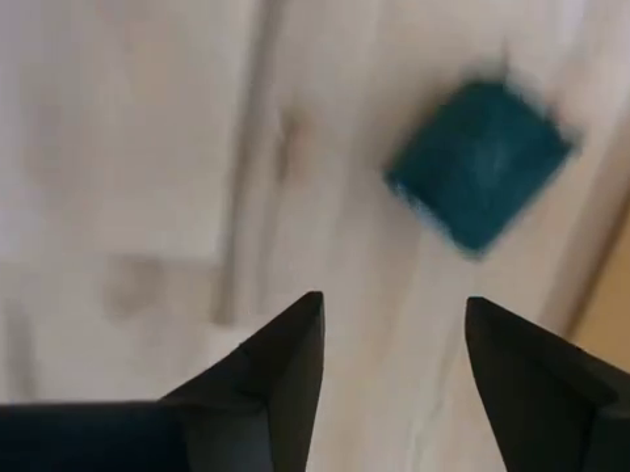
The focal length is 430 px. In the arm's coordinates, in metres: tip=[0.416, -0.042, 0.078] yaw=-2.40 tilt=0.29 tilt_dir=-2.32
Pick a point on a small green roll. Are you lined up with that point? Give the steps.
Small green roll: pixel (481, 165)
Spot straight below the gripper: (330, 221)
Error right in the image ~ 0.054 m
Error up in the image ~ 0.025 m
Image right, in the arm's axes = (cos(yaw), sin(yaw)) = (cos(-2.40), sin(-2.40)) = (-0.737, -0.675)
Image up, in the arm's axes = (-sin(yaw), cos(yaw)) = (0.675, -0.737)
Move = error right * image right + error up * image up = 0.054 * (-0.737, -0.675) + 0.025 * (0.675, -0.737) = (-0.023, -0.055) m
New position = tip + move = (0.416, -0.042) + (-0.023, -0.055) = (0.393, -0.097) m
Distance to move = sqrt((-0.023)**2 + (-0.055)**2) = 0.060 m
Lined up (within 0.02 m)? 0.060 >= 0.02, so no
